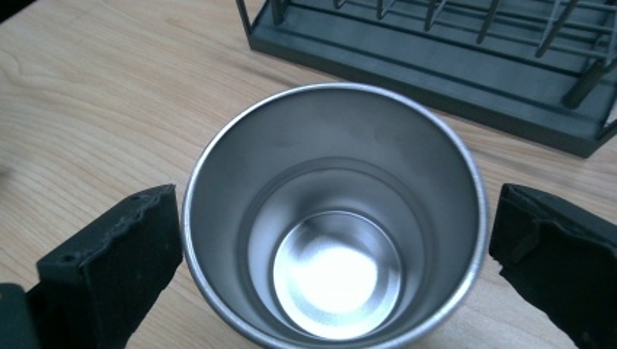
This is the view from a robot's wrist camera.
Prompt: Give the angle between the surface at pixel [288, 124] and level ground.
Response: 74 degrees

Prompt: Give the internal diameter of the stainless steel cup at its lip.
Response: 0.072 m

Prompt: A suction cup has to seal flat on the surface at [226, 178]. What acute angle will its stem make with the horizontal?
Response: 11 degrees

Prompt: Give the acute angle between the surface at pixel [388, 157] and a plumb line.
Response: 17 degrees

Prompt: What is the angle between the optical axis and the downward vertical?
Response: 31 degrees

